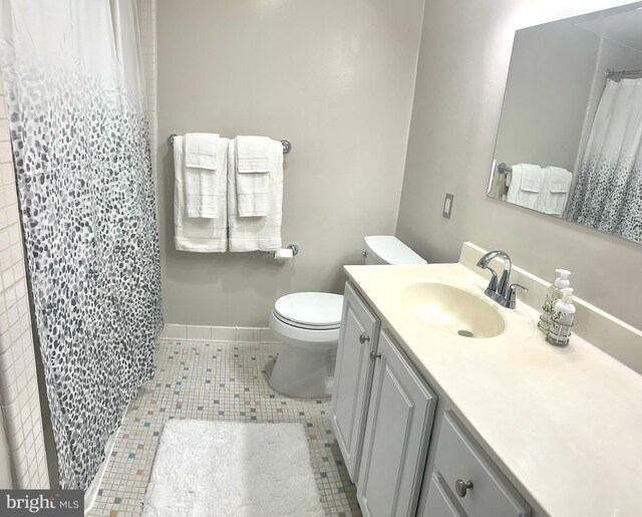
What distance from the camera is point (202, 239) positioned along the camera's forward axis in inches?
93.0

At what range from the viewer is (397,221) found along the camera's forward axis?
2.59m

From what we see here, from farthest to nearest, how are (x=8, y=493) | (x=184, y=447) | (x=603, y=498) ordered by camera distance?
(x=184, y=447)
(x=8, y=493)
(x=603, y=498)

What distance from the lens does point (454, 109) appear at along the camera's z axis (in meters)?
1.95

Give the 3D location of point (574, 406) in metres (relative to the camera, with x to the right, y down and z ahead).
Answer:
(0.56, 0.32, 0.93)

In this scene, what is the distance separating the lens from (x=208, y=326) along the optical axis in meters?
2.66

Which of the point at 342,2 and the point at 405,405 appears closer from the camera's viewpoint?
the point at 405,405

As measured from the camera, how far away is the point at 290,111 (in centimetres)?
233

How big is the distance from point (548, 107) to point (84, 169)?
5.02ft

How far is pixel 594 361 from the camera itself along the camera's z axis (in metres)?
1.13

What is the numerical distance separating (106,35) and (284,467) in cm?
181

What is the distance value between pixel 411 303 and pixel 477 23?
122 centimetres

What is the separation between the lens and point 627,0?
1137 mm

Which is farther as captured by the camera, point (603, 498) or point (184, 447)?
point (184, 447)

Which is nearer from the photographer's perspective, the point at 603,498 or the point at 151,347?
the point at 603,498

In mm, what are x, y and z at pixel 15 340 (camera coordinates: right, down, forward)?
(-700, 189, 973)

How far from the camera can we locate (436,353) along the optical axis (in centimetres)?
109

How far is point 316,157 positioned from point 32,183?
5.21ft

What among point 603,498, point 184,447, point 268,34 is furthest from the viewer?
point 268,34

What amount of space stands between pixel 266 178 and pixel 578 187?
1491 mm

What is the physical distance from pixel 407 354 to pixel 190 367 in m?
1.64

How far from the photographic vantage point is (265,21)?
2184mm

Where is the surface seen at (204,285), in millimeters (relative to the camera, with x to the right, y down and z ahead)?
(-708, 164, 2570)
